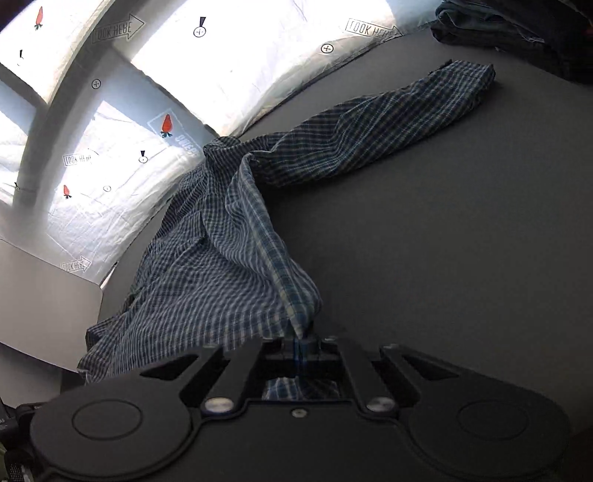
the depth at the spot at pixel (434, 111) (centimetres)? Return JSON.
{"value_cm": 29.6}
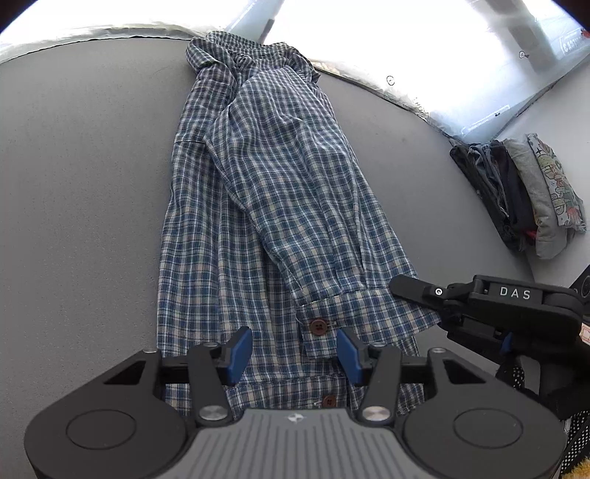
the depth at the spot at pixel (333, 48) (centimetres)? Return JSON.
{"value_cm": 47.4}
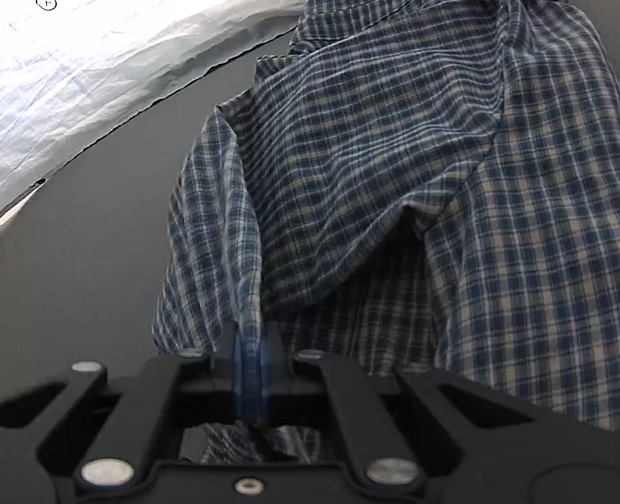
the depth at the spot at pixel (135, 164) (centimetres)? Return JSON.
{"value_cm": 51.7}
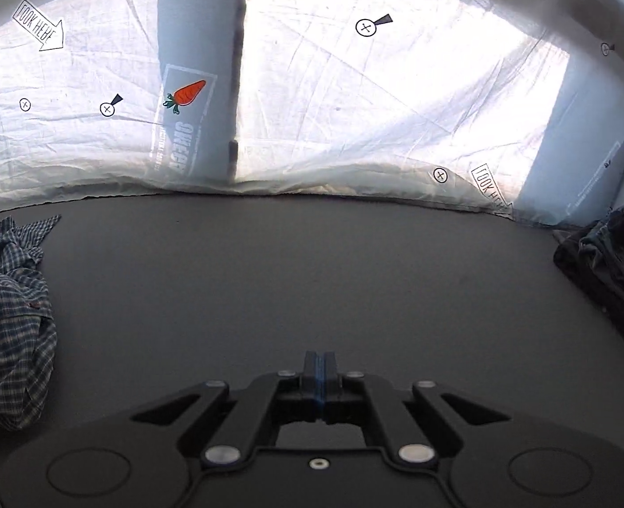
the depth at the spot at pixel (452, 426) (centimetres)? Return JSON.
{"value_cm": 6.0}
